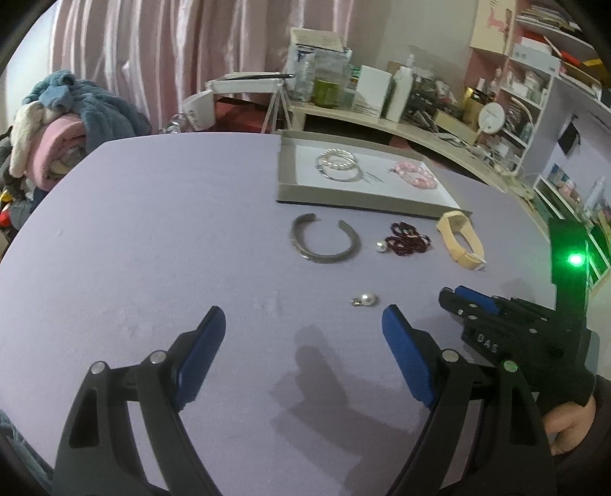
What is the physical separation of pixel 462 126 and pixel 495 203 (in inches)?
24.25

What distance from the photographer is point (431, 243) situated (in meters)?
0.270

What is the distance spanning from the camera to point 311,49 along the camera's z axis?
61.4cm

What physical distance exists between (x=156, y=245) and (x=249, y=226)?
0.103 meters

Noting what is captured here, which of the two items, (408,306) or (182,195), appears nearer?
(408,306)

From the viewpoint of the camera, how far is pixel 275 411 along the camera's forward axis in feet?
0.426

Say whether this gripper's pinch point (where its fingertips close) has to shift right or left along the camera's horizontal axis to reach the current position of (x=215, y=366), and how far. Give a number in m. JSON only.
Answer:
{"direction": "left", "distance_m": 0.064}

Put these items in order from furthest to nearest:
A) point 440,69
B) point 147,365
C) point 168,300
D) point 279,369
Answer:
point 440,69 > point 168,300 > point 279,369 > point 147,365

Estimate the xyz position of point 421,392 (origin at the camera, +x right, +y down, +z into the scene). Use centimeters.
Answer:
(4.2, 5.1, 6.4)

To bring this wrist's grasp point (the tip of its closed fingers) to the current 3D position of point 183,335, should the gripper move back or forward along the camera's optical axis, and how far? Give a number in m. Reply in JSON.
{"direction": "back", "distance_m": 0.050}

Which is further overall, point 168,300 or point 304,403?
point 168,300

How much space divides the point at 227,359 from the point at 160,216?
0.608 ft

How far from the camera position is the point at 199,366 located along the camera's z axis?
0.249 ft

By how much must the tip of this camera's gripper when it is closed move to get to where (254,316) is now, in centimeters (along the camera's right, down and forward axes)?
(-4.0, 1.9, 4.7)

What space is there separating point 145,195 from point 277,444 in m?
0.318

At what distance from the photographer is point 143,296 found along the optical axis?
16.8 centimetres

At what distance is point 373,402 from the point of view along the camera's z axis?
0.140 metres

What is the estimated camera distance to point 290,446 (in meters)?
0.113

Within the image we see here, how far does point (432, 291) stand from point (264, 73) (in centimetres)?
98.4

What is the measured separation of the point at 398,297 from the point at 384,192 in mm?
184

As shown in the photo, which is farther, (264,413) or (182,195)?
(182,195)

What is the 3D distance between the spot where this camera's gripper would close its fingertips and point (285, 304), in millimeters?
61

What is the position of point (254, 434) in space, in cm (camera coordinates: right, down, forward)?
(-3.3, 12.2, 11.6)

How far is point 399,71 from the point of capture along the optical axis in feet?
2.607

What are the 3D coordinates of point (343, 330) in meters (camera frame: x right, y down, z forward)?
(0.031, 0.065, 0.179)

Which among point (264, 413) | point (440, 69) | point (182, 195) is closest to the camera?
point (264, 413)

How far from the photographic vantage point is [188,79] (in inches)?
28.85
